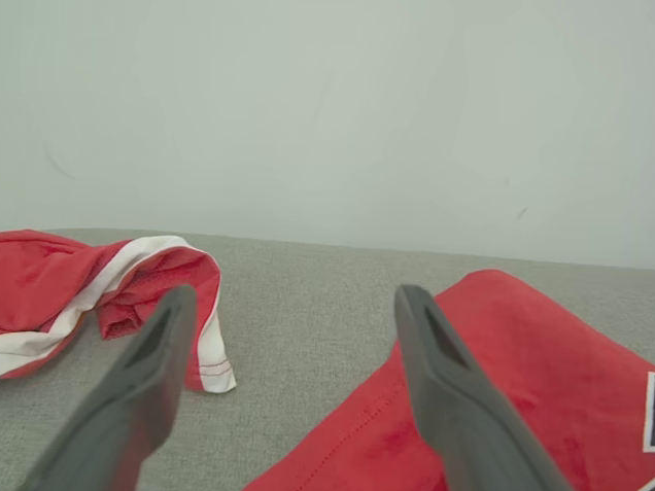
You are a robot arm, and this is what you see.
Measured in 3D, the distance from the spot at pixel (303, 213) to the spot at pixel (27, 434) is 42.0 centimeters.
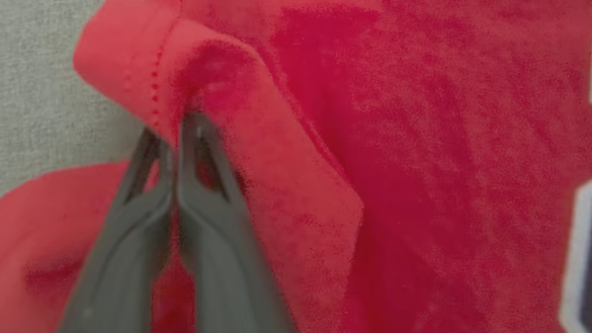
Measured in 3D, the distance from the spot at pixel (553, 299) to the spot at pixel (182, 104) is 8.1 centimeters.
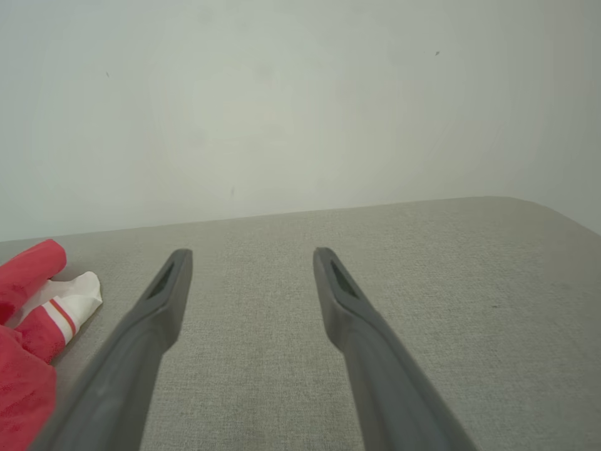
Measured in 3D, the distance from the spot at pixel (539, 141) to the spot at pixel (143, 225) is 77.3 centimeters.
